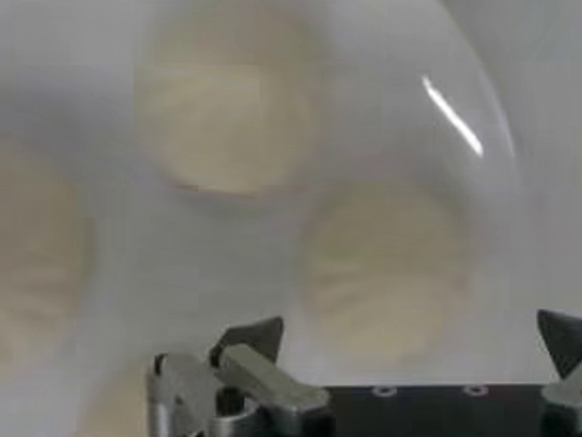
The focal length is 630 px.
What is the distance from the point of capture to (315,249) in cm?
28.9

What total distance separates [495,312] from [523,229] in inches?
1.71

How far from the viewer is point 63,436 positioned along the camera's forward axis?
0.261m

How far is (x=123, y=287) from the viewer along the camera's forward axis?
0.266m

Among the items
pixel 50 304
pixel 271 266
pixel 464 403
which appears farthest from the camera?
pixel 271 266

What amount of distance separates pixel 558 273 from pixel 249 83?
194 millimetres

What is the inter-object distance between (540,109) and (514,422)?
0.744 feet

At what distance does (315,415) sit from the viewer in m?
0.153

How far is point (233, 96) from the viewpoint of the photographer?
27.7 centimetres

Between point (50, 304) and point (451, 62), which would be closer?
point (50, 304)

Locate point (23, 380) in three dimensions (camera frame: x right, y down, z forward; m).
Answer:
(-0.099, 0.060, 0.256)

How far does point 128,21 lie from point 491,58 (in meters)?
0.181

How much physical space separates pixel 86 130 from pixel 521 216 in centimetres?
20.0

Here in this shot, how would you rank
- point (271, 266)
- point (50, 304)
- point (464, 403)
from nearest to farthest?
point (464, 403), point (50, 304), point (271, 266)

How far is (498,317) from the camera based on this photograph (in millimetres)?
306

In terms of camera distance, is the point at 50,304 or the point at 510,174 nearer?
the point at 50,304

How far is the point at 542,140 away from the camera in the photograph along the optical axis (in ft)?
1.078

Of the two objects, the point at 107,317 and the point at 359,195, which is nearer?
the point at 107,317

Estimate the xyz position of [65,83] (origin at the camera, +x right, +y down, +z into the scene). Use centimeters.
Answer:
(-8.6, -5.3, 25.7)

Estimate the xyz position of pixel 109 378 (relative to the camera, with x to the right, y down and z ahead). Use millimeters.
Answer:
(-70, 63, 265)

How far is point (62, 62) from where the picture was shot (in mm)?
255

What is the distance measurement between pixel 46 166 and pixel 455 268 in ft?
0.605

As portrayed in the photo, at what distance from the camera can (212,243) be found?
277 millimetres
